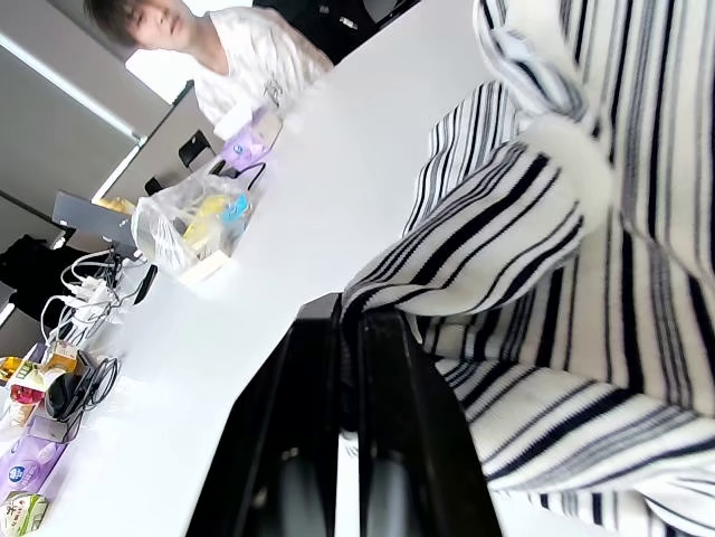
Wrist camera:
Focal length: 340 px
Checking: how far is pixel (394, 379) from my camera right now in millimetres? -> 63 millimetres
Pixel (51, 435) vs pixel (487, 252): is the first one farther from the camera? -> Yes
Of pixel (563, 515) and pixel (197, 206), which one is farther from the camera? -> Pixel (197, 206)
What's the spatial distance between pixel (51, 435) and pixel (226, 71) in millimetres? -> 927 millimetres
Quick one: depth of pixel (29, 491) in millimetres? -> 482 millimetres
Give me the depth of pixel (226, 71). Answer in millimetres. -> 929 millimetres
How distant is pixel (394, 379) from pixel (487, 252) in millimetres? -> 60 millimetres
